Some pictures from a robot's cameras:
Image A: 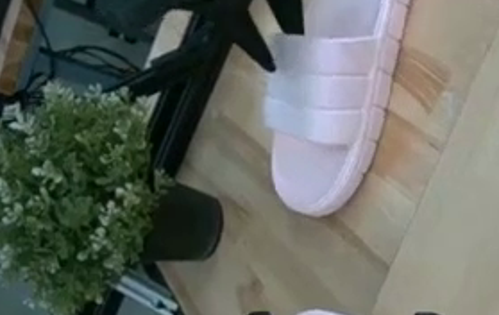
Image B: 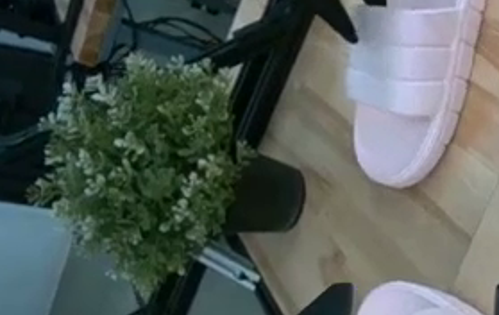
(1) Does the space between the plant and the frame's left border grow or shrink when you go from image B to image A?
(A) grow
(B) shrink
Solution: B
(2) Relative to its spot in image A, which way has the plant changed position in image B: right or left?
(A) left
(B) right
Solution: B
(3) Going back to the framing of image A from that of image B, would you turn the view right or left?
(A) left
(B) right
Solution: B
